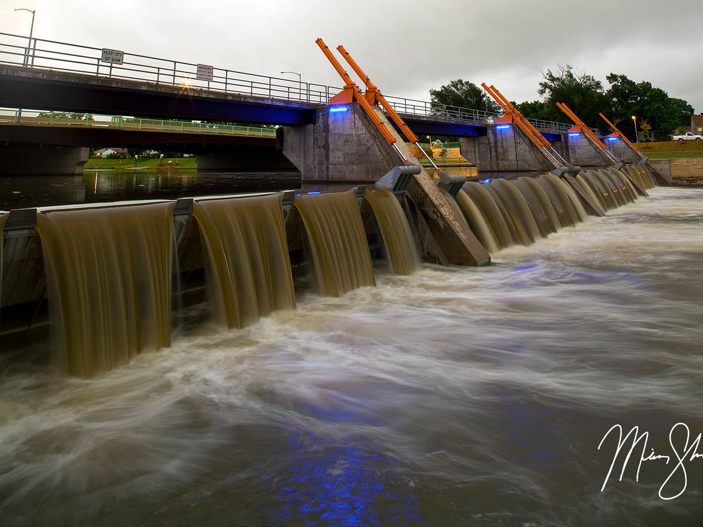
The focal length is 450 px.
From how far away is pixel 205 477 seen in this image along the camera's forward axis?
3819 mm

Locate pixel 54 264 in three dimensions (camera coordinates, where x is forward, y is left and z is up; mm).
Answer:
(5870, 3886, -10)

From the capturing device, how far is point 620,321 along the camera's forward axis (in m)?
7.71

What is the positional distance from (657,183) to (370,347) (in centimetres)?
5382

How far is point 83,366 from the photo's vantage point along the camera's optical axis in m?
5.93

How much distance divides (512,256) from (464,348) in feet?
29.2

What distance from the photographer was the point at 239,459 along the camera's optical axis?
160 inches

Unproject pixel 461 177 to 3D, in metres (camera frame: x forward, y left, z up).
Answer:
(14.85, -3.64, 2.86)

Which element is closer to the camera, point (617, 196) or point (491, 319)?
point (491, 319)

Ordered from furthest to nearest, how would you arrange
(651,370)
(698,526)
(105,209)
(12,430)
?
(105,209) → (651,370) → (12,430) → (698,526)

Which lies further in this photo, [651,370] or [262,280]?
[262,280]

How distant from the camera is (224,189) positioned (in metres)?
29.5

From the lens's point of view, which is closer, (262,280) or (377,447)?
(377,447)

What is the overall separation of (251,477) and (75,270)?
401cm

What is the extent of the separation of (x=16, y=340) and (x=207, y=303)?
3062mm

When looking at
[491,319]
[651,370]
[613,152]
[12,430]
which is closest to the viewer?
[12,430]

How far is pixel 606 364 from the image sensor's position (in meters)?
5.90

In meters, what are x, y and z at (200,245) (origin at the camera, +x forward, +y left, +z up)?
(8.46, 2.85, 0.35)

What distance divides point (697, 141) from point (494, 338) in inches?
3344

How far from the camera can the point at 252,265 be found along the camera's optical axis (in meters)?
8.64

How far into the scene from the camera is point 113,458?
409 centimetres

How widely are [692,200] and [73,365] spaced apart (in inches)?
1480

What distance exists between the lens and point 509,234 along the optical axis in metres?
16.4
